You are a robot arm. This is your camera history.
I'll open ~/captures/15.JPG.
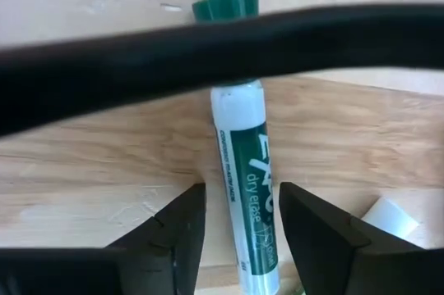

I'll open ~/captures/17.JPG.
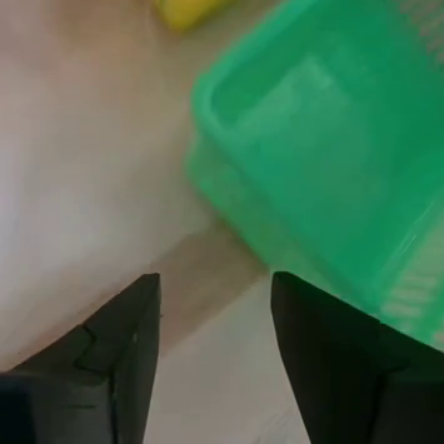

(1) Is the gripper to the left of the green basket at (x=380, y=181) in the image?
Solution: yes
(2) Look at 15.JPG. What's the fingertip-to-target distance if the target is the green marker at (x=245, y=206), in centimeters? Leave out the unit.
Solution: 1.8
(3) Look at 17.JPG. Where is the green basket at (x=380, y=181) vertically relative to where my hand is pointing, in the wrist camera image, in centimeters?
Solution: up: 1.4
